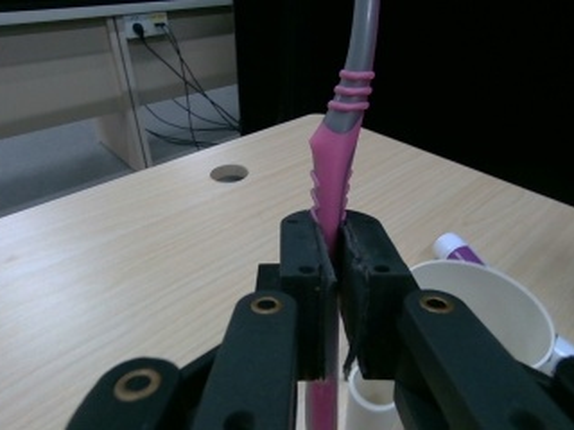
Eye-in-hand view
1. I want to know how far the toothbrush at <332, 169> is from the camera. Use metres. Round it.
0.09 metres
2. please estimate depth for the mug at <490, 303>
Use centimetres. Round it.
22 centimetres
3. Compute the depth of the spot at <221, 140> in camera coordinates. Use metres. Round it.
1.89 metres
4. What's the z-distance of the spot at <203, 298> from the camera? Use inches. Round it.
13 inches
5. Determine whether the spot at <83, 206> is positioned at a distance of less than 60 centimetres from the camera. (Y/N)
Y
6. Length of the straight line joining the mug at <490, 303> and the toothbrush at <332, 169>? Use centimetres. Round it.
17 centimetres
